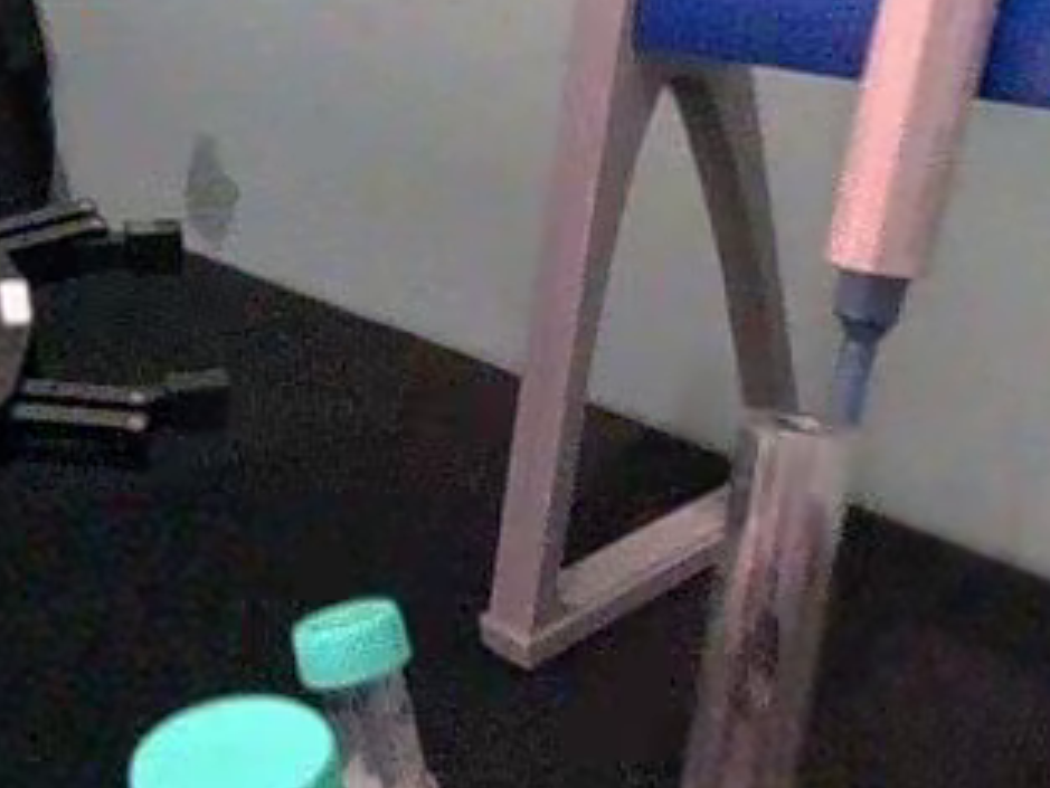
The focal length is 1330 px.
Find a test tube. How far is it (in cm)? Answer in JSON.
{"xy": [793, 464], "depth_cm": 19.4}
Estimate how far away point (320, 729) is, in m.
0.227
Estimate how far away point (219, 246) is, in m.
0.873
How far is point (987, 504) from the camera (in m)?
0.522
